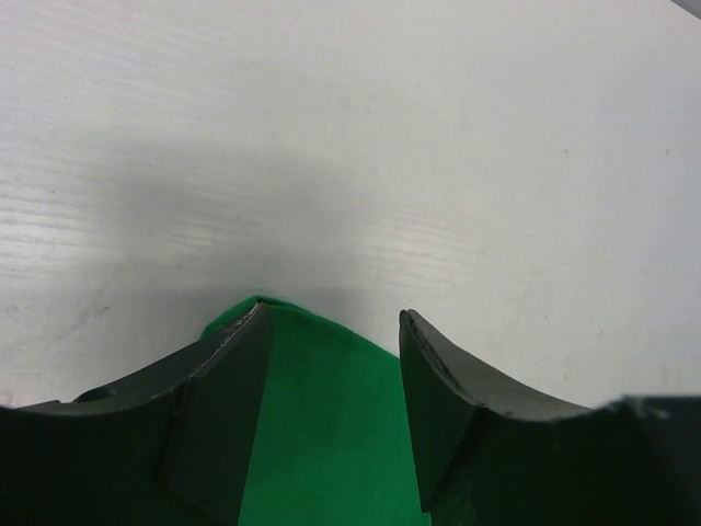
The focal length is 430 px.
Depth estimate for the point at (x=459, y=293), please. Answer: 0.217 m
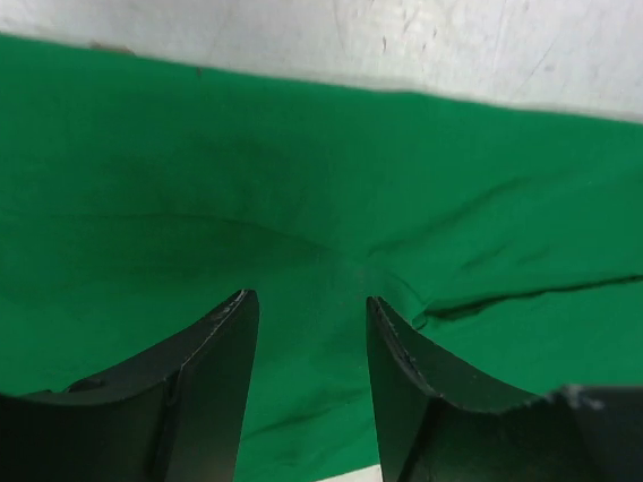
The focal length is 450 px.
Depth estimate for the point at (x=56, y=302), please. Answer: 0.158 m
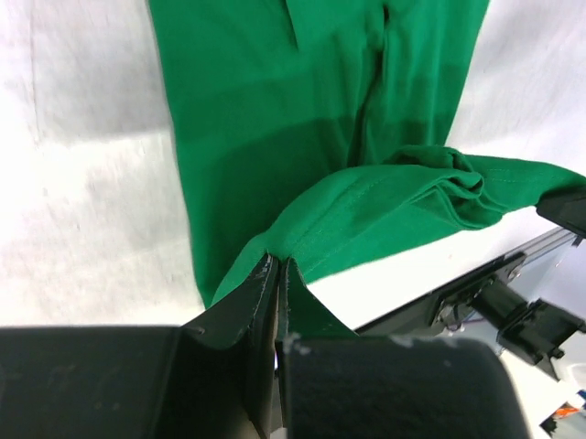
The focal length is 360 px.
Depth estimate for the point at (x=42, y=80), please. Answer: 0.148 m
